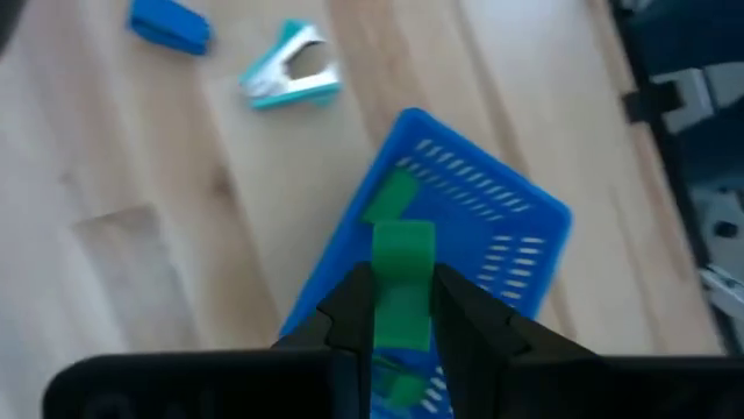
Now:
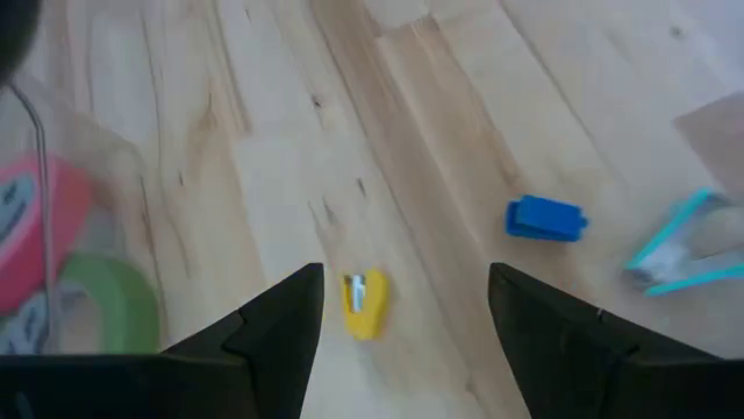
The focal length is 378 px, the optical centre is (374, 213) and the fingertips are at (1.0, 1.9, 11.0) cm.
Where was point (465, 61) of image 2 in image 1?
out of view
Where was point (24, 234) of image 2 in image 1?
out of view
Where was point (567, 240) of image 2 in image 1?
[195, 53]
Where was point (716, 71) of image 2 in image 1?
out of view
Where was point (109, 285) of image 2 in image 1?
out of view
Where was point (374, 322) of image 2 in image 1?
out of view
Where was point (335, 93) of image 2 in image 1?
out of view
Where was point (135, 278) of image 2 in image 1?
out of view
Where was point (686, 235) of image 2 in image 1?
[288, 58]
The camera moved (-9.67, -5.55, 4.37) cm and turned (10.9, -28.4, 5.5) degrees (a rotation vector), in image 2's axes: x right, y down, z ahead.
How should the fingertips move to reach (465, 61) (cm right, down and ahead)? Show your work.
In image 1: out of view, so can't triangulate
Depth ~ 25.5 cm
Right of the camera = (x - centre x) * depth / focal length = (465 - 374) * 25.5 / 378 = 6.1 cm
Down from the camera = (y - centre y) * depth / focal length = (61 - 213) * 25.5 / 378 = -10.3 cm
From the fingertips = (right, down, depth) - fingertips = (6.1, -10.3, 25.5) - (1.0, 1.9, 11.0) = (5.1, -12.2, 14.5) cm
Between the fingers? no
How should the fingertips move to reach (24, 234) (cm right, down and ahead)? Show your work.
In image 1: out of view, so can't triangulate
Depth ~ 23.2 cm
Right of the camera ~ -21.8 cm
Down from the camera ~ 1.3 cm
From the fingertips = (right, down, depth) - fingertips = (-21.8, 1.3, 23.2) - (1.0, 1.9, 11.0) = (-22.8, -0.6, 12.2) cm
Between the fingers? no
